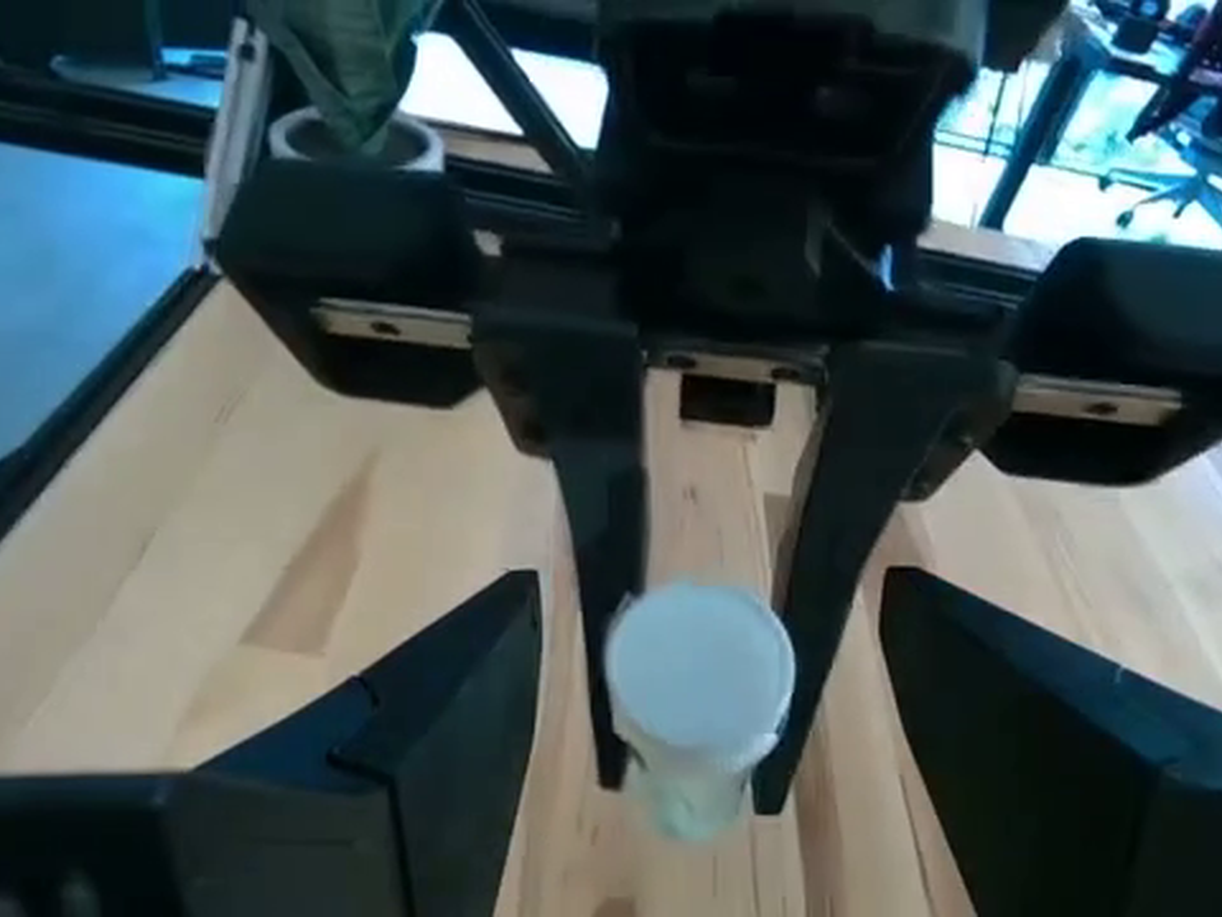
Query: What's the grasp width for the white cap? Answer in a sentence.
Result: The white cap is roughly 1.0 inches across.
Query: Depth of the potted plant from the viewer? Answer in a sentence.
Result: The distance between the camera and the potted plant comes out to 15.8 inches.
